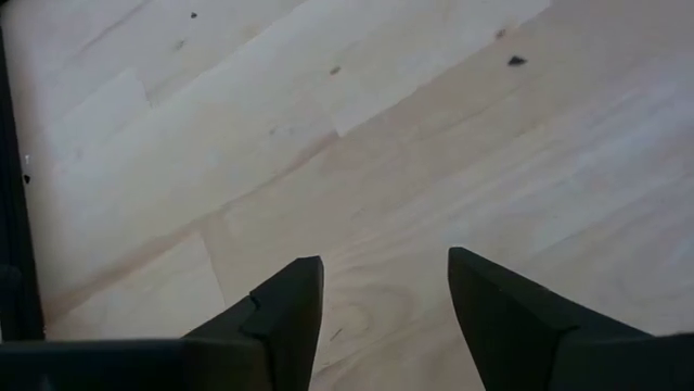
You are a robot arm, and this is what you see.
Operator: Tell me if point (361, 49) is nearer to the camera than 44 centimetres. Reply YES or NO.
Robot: YES
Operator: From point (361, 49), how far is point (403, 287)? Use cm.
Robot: ~12.8 centimetres
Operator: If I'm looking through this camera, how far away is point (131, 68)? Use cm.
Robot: ~25.9 centimetres
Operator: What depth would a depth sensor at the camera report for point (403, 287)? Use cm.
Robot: ~15.8 centimetres
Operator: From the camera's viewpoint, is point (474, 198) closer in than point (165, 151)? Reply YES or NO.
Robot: YES
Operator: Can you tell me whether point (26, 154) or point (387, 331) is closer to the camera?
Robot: Point (387, 331)
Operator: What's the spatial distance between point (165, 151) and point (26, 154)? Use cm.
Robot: ~15.0 centimetres
